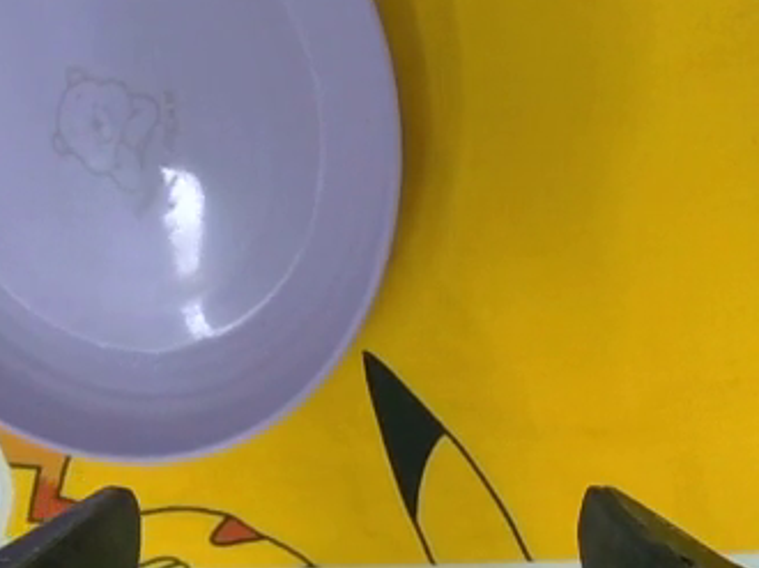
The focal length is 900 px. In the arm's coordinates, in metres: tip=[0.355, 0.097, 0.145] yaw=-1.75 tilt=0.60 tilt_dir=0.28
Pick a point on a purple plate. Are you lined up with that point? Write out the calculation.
Purple plate: at (90, 81)
Going straight down, the gripper lands at: (488, 307)
Gap right in the image: about -0.122 m
Gap up in the image: about 0.061 m
Image right, in the arm's axes = (cos(yaw), sin(yaw)) = (cos(-1.75), sin(-1.75)) = (-0.178, -0.984)
Image up, in the arm's axes = (-sin(yaw), cos(yaw)) = (0.984, -0.178)
Move = gap right * image right + gap up * image up = -0.122 * (-0.178, -0.984) + 0.061 * (0.984, -0.178) = (0.082, 0.109) m
Target = tip + move = (0.355, 0.097) + (0.082, 0.109) = (0.437, 0.206) m
Length of the move = sqrt(0.082^2 + 0.109^2) = 0.136 m
Lined up (within 0.02 m)? 0.136 >= 0.02, so no
